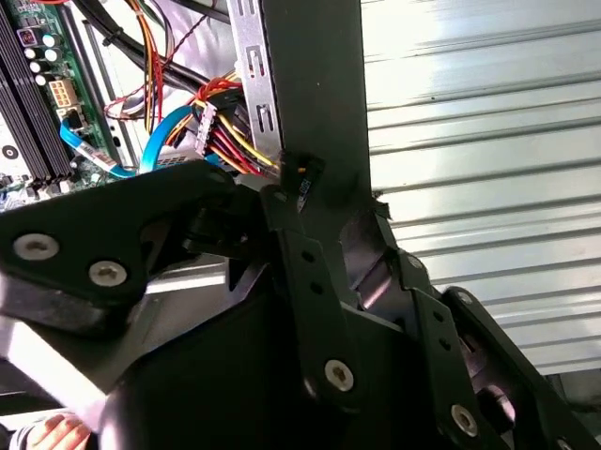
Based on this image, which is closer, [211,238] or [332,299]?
[332,299]

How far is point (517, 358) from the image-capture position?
10.2cm

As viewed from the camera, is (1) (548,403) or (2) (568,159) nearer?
(1) (548,403)

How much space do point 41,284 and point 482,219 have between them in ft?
1.272

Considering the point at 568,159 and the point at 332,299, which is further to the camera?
the point at 568,159

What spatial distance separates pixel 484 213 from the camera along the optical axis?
0.370 metres

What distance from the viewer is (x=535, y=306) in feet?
1.396

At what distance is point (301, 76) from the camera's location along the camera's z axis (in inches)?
5.72

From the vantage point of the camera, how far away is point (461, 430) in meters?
0.068

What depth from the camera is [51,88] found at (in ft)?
0.940

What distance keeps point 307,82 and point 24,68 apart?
0.253 meters

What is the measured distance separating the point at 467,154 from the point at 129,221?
13.03 inches

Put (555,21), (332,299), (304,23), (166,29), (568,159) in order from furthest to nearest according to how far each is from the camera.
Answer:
(568,159)
(555,21)
(166,29)
(304,23)
(332,299)

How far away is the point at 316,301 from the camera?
0.080 metres

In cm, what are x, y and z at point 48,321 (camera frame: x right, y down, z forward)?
(-4.3, 1.7, 6.3)

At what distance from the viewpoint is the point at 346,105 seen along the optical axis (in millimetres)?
151

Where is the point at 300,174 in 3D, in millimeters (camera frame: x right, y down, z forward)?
(0, -20, 154)

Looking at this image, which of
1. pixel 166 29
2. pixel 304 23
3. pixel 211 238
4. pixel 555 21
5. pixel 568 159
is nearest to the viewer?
pixel 211 238

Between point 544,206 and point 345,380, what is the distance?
38.6 centimetres

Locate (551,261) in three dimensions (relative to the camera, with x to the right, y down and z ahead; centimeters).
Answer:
(27.3, 4.1, 39.8)

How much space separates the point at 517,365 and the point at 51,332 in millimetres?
110

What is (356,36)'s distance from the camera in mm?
140
